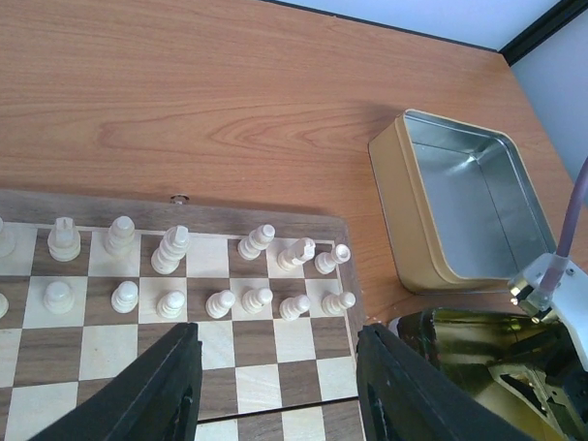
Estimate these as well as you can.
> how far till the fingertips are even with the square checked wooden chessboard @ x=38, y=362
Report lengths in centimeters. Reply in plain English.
Along the gripper's pointing direction, the square checked wooden chessboard @ x=38, y=362 lies ahead of the fingertips by 7.7 cm.
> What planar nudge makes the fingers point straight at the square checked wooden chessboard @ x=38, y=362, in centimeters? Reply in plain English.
To aim the arm at the square checked wooden chessboard @ x=38, y=362, jog it 13.1 cm to the left and 9.0 cm down.
